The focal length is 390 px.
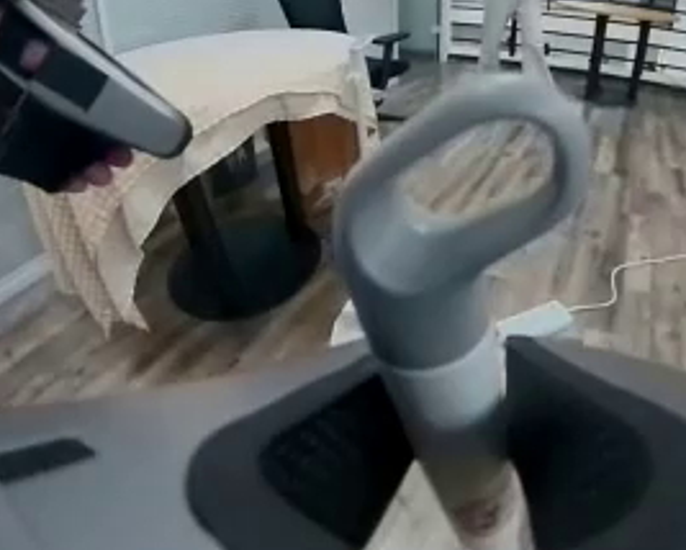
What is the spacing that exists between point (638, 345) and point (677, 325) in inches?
6.86

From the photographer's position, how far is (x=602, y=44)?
2100 mm

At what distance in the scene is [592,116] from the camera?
2.107m

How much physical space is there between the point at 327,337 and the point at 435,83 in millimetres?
2528

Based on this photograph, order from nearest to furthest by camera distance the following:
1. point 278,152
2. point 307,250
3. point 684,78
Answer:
point 278,152, point 307,250, point 684,78

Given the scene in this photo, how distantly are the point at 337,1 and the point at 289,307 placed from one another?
1291 millimetres

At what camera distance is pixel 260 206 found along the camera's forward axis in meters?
1.800

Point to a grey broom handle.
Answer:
(445,253)

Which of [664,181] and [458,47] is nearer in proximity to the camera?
[664,181]

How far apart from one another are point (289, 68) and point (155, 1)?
1061 mm

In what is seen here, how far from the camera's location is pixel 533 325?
42.47 inches

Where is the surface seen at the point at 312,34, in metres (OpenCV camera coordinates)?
(-0.147, -0.785, 1.169)

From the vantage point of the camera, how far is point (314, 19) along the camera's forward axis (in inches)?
61.35

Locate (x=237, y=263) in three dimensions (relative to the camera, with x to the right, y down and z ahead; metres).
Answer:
(-0.393, -0.035, 1.533)

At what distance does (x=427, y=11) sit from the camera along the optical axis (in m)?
3.168

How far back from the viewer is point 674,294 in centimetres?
102.8

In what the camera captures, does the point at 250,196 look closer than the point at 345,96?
No

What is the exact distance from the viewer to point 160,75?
88.5 cm
